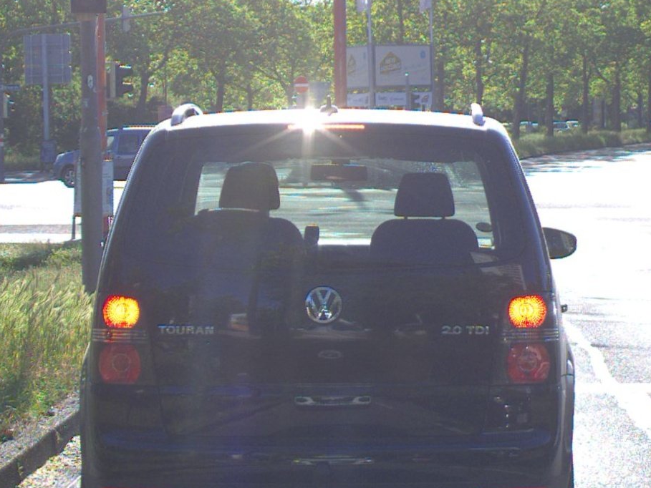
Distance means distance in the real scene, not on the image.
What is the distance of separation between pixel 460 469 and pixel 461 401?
0.22 metres

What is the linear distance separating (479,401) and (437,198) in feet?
2.71

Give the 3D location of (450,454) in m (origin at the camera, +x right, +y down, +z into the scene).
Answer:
(0.41, 0.67, 7.95)

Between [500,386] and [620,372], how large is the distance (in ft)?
27.4

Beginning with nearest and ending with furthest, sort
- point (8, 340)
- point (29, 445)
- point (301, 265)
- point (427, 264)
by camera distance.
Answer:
point (427, 264) → point (301, 265) → point (29, 445) → point (8, 340)

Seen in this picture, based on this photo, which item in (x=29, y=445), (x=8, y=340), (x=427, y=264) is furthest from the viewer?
(x=8, y=340)

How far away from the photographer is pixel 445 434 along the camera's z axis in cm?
800

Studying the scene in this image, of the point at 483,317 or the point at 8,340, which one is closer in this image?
the point at 483,317

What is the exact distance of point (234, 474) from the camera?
7.96 meters

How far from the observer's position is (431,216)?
26.4 feet

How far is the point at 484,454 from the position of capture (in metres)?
7.97

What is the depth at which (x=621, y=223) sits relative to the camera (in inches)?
1653

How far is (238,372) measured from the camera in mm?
8112

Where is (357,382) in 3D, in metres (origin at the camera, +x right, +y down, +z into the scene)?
(0.11, 0.45, 8.06)

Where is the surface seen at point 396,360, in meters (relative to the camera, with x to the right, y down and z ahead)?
(0.23, 0.38, 8.06)

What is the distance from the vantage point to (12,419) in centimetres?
1195

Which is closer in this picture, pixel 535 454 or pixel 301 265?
pixel 535 454

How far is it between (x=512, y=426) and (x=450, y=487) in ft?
0.93

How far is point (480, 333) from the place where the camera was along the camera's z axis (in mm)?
8019

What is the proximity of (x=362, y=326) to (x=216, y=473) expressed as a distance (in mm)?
664

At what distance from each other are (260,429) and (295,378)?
0.20 meters

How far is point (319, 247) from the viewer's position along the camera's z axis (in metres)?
9.80

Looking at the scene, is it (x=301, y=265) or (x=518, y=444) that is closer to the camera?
(x=518, y=444)
